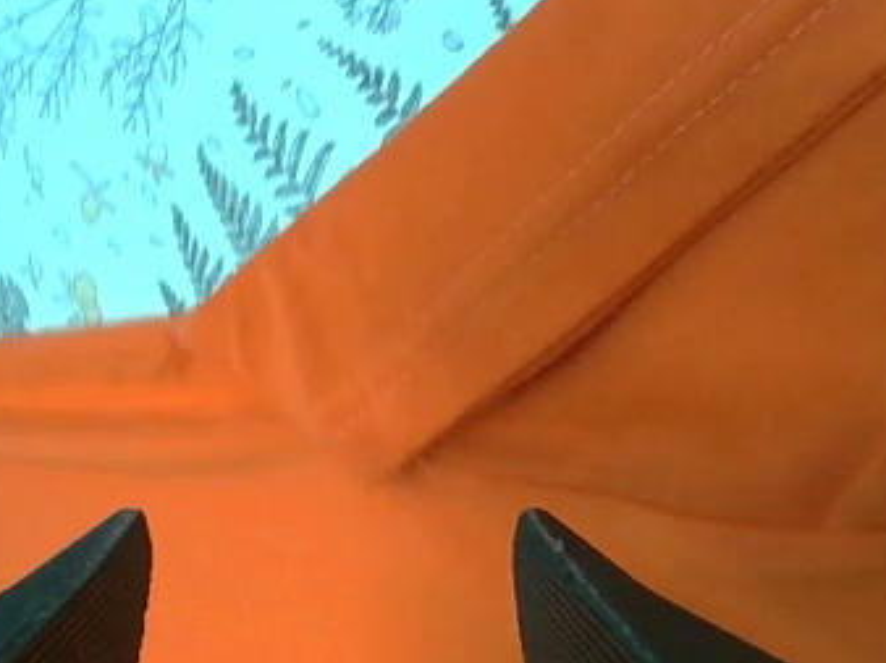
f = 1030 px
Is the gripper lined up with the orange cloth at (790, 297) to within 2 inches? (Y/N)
N.
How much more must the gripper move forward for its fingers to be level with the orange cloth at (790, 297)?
1.3 inches.
